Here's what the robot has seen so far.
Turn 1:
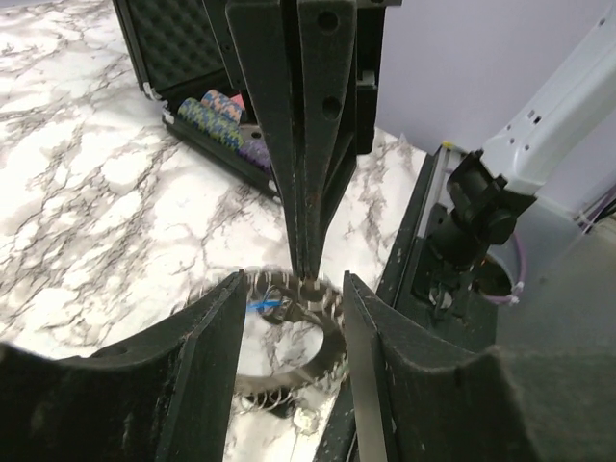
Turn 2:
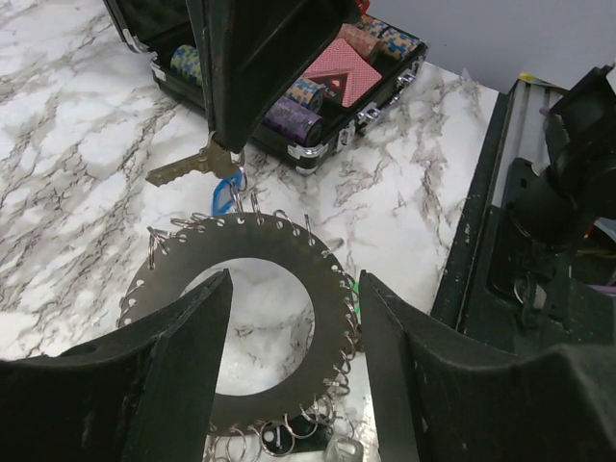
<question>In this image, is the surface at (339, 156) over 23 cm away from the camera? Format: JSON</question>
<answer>{"result": true}</answer>
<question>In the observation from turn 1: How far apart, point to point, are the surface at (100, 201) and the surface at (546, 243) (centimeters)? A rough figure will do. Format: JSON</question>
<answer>{"result_cm": 65}</answer>
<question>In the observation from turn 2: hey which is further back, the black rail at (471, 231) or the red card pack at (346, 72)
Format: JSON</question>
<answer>{"result": "red card pack"}</answer>
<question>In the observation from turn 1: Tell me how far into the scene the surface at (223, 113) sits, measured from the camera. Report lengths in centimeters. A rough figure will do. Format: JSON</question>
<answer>{"result_cm": 51}</answer>
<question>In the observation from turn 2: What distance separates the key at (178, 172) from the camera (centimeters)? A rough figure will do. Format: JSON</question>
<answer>{"result_cm": 17}</answer>
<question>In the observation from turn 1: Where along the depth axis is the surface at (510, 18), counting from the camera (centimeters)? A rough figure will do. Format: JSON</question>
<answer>{"result_cm": 57}</answer>
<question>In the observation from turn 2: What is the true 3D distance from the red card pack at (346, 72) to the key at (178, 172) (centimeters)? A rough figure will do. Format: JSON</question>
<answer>{"result_cm": 34}</answer>
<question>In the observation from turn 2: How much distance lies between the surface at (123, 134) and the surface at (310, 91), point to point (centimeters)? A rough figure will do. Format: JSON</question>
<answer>{"result_cm": 19}</answer>
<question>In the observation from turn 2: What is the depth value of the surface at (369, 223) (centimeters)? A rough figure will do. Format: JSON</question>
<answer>{"result_cm": 35}</answer>
